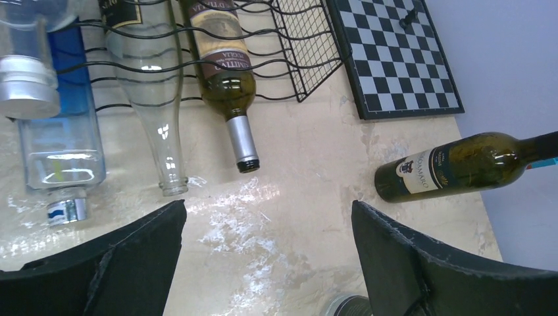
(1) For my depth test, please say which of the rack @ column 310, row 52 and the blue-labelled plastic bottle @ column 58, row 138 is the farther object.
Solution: The farther one is the rack.
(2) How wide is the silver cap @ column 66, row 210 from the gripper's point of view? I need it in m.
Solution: Close to 0.021 metres.
